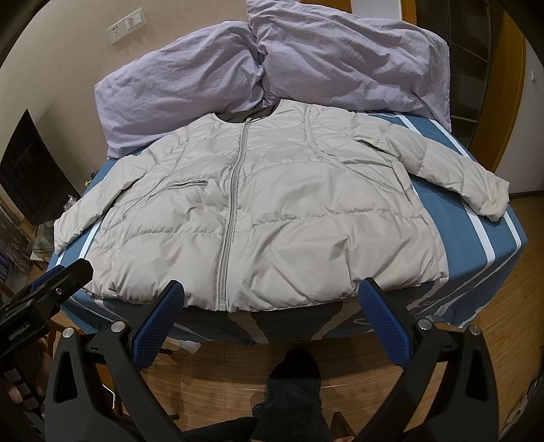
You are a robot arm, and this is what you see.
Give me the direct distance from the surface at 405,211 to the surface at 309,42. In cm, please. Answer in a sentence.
They're about 48.4 centimeters apart.

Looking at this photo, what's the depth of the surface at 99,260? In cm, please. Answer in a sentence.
The surface at 99,260 sits about 25.8 centimeters away.

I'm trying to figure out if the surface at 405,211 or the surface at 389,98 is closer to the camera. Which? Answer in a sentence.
The surface at 405,211 is in front.

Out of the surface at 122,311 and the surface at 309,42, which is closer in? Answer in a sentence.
The surface at 122,311 is in front.

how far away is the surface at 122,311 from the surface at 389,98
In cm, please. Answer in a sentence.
It's about 77.3 centimeters.

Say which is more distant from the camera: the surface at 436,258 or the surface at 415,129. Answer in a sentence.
My answer is the surface at 415,129.

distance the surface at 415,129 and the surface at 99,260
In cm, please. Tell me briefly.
approx 76.4 centimeters

